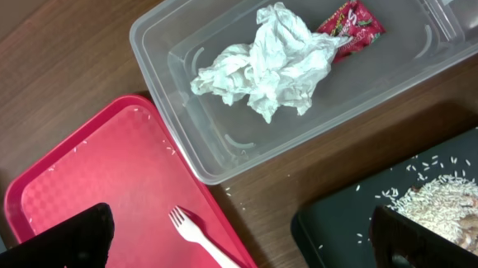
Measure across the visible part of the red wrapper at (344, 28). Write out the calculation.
True size ≈ 5.1 cm
Edge pixels: (333, 15), (362, 48)
Size in pixels = √((362 - 333)² + (48 - 15)²) = 44 px
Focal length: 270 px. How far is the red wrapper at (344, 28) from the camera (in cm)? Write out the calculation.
Depth = focal length · true size / size in pixels = 270 · 5.1 / 44 = 31.3 cm
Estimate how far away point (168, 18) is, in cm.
28.0
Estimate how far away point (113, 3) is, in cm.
39.3
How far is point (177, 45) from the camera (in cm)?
35.5
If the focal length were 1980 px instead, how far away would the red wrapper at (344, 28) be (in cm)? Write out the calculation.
Depth = focal length · true size / size in pixels = 1980 · 5.1 / 44 = 229.5 cm
